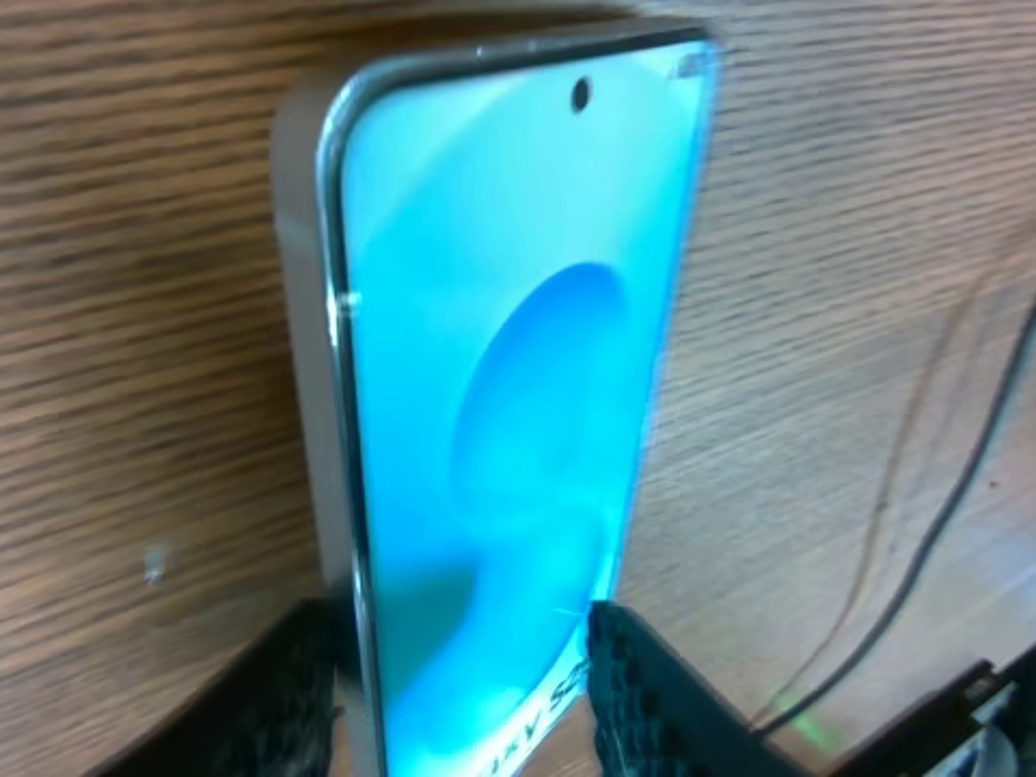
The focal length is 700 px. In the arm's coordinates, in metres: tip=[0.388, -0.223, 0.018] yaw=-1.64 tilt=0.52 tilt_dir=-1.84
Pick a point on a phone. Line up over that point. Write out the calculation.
Phone: at (488, 160)
Going straight down, the gripper lands at: (433, 585)
Error right in the picture ≈ 0.010 m
Error up in the picture ≈ 0.059 m
Picture right, in the arm's axes = (cos(yaw), sin(yaw)) = (cos(-1.64), sin(-1.64)) = (-0.069, -0.998)
Picture up, in the arm's axes = (-sin(yaw), cos(yaw)) = (0.998, -0.069)
Move = error right · picture right + error up · picture up = 0.010 · (-0.069, -0.998) + 0.059 · (0.998, -0.069) = (0.058, -0.014) m
Goal = tip + move = (0.388, -0.223) + (0.058, -0.014) = (0.446, -0.237) m
Length of the move = √(0.058² + (-0.014)²) = 0.060 m
Lined up to begin with (within 0.02 m)? 0.060 ≥ 0.02, so no
